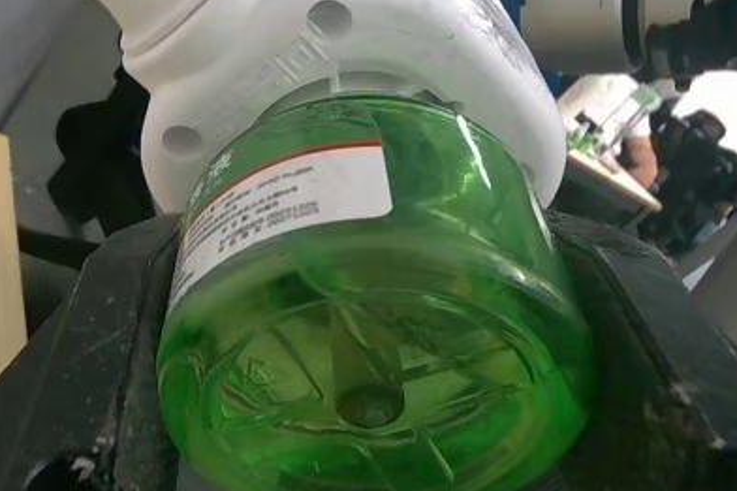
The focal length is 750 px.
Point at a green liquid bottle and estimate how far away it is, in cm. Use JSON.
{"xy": [376, 348], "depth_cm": 6.9}
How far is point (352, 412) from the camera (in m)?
0.074
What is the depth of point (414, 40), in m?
0.091
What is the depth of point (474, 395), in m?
0.073
